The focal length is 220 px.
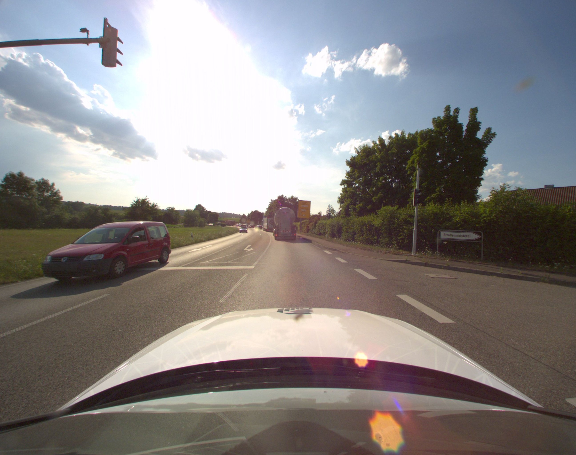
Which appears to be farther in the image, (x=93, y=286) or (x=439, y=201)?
(x=439, y=201)

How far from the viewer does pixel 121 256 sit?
706 cm

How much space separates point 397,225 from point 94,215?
201ft

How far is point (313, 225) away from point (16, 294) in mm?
32046

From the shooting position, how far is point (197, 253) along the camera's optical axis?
13.2 m

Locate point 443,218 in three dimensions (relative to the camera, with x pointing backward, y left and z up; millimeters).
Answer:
(-11341, -7943, 425)

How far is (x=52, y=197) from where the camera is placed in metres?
42.8

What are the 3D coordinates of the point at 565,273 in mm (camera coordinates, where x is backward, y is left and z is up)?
(-7456, -9467, -1608)

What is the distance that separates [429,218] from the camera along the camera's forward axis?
1159 centimetres

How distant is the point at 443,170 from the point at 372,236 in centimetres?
613

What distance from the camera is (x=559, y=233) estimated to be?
8.43 m

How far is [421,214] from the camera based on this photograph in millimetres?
11792

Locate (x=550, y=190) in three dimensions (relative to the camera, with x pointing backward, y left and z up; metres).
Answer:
(-32.64, -39.10, 5.34)

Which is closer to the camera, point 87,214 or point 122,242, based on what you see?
point 122,242

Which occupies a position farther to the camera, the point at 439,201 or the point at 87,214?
the point at 87,214

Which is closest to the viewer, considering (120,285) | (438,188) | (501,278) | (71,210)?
(120,285)

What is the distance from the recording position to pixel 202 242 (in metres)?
22.7

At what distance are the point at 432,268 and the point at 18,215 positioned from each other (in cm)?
5825

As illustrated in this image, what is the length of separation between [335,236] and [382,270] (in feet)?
51.6

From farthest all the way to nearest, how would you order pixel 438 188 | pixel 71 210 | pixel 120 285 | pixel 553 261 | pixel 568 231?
pixel 71 210
pixel 438 188
pixel 553 261
pixel 568 231
pixel 120 285

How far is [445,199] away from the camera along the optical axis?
1339 cm

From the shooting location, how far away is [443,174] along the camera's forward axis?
558 inches

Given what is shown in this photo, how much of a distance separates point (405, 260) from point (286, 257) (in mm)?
5449
